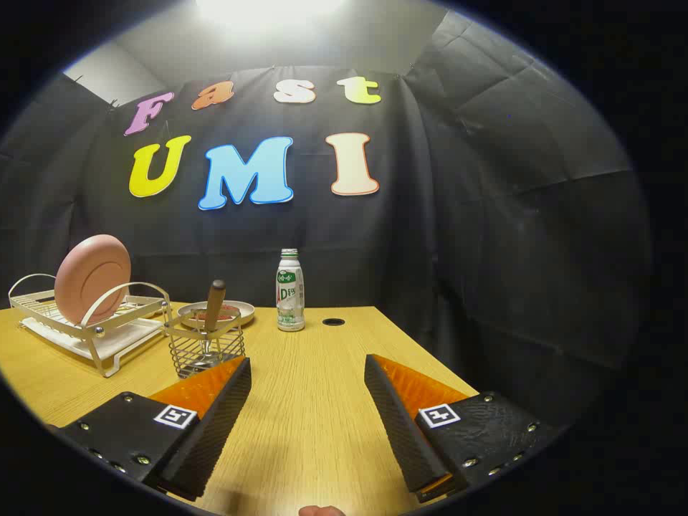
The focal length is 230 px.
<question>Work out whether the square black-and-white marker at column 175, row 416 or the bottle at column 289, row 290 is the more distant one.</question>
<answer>the bottle</answer>
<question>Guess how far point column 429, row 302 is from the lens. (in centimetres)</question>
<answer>76.7 cm</answer>
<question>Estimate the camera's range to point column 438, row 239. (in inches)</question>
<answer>29.6 in</answer>
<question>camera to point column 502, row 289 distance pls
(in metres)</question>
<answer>0.483 m</answer>
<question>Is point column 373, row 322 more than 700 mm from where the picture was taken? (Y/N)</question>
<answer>N</answer>
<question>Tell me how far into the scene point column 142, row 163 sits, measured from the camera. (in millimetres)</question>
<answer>639 mm</answer>
